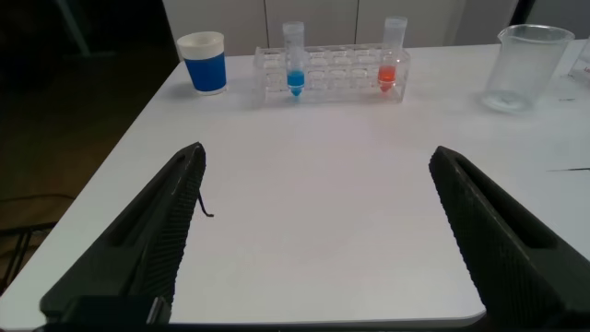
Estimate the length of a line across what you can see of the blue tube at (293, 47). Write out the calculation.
Real size ≈ 11.0 cm
Endpoints: (292, 22), (296, 95)
Size in pixels = √((296 - 292)² + (95 - 22)²) = 73 px
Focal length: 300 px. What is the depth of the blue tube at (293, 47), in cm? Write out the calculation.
Depth = focal length · real size / size in pixels = 300 · 11.0 / 73 = 45.2 cm
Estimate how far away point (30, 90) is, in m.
2.473
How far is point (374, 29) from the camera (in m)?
1.264
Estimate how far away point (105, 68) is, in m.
2.739
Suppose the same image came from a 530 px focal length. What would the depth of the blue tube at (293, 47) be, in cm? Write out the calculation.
Depth = focal length · real size / size in pixels = 530 · 11.0 / 73 = 79.9 cm
